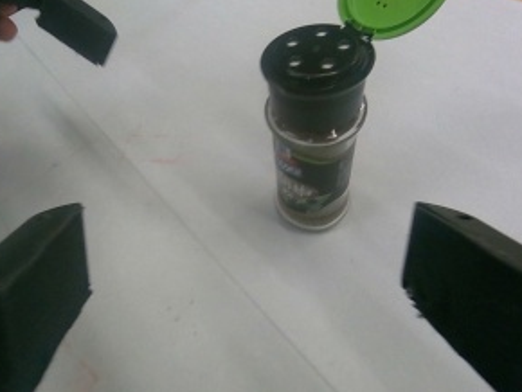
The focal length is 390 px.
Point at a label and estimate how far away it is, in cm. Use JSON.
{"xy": [312, 182], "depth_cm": 18.1}
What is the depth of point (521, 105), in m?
0.240
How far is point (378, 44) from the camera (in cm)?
29.4
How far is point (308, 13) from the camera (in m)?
0.330
